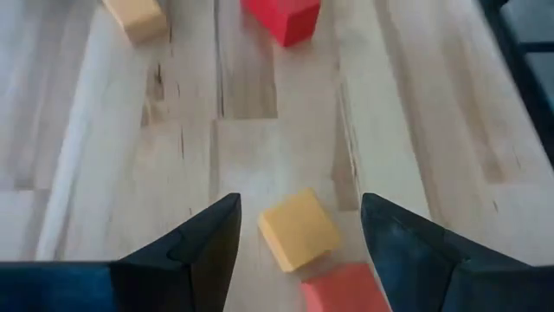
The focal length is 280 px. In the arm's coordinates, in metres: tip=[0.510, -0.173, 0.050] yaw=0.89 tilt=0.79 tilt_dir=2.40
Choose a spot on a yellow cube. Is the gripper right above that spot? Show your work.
Yellow cube: at (298, 230)
Spot straight below the gripper: (296, 223)
Error right in the picture ≈ 0.001 m
Error up in the picture ≈ -0.003 m
Picture right, in the arm's axes = (cos(yaw), sin(yaw)) = (cos(0.89), sin(0.89)) = (0.629, 0.777)
Picture up, in the arm's axes = (-sin(yaw), cos(yaw)) = (-0.777, 0.629)
Move = error right × picture right + error up × picture up = 0.001 × (0.629, 0.777) + (-0.003) × (-0.777, 0.629) = (0.003, -0.001) m
Goal = tip + move = (0.510, -0.173) + (0.003, -0.001) = (0.513, -0.174) m
Distance to move = √(0.003² + (-0.001)²) = 0.003 m
Lined up (within 0.02 m)? 0.003 < 0.02, so yes
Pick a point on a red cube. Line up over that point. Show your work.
Red cube: at (347, 290)
Spot straight below the gripper: (296, 223)
Error right in the picture ≈ 0.020 m
Error up in the picture ≈ -0.030 m
Picture right, in the arm's axes = (cos(yaw), sin(yaw)) = (cos(0.89), sin(0.89)) = (0.629, 0.777)
Picture up, in the arm's axes = (-sin(yaw), cos(yaw)) = (-0.777, 0.629)
Move = error right × picture right + error up × picture up = 0.020 × (0.629, 0.777) + (-0.030) × (-0.777, 0.629) = (0.036, -0.003) m
Goal = tip + move = (0.510, -0.173) + (0.036, -0.003) = (0.546, -0.176) m
Distance to move = √(0.036² + (-0.003)²) = 0.036 m
Lined up already (within 0.02 m)? 0.036 ≥ 0.02, so no
